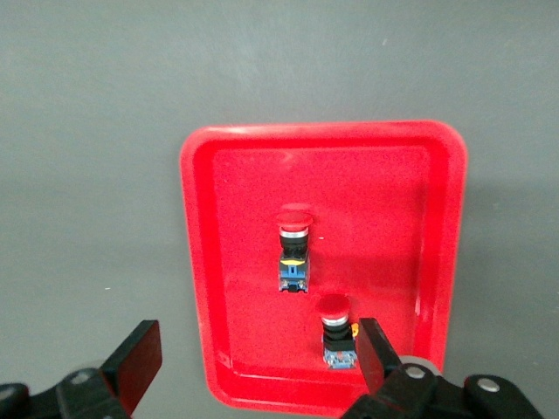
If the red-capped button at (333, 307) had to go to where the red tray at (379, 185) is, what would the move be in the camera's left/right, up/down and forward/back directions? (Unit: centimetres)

4.2 right, 12.9 up, 2.7 back

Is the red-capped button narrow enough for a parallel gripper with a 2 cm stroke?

nope

